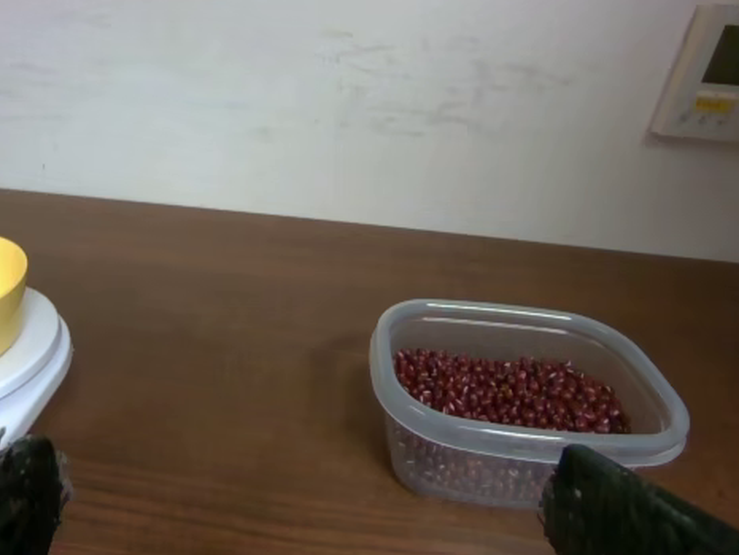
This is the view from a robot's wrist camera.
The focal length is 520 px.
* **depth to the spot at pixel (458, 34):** 53 cm.
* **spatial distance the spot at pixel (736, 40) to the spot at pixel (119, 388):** 63 cm.
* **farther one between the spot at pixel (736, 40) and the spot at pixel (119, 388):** The spot at pixel (736, 40).
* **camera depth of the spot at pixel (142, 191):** 60 cm.
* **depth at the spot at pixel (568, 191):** 62 cm.
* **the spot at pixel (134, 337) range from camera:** 38 cm.
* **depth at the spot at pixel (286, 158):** 59 cm.
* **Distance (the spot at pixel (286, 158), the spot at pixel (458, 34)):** 22 cm.
